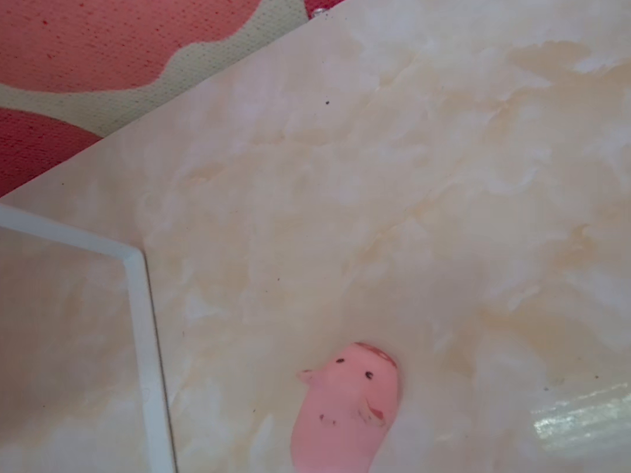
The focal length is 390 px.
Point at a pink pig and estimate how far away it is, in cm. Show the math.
Location: (349, 408)
Opposite edges: (297, 418), (389, 429)
Size in the image = √((389 - 297)² + (429 - 418)²) = 93 px
Physical size ≈ 3.1 cm
Depth = focal length · physical size / size in the image = 390 · 3.1 / 93 = 13.0 cm
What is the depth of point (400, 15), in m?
0.180
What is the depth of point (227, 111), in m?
0.201
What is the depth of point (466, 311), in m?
0.144
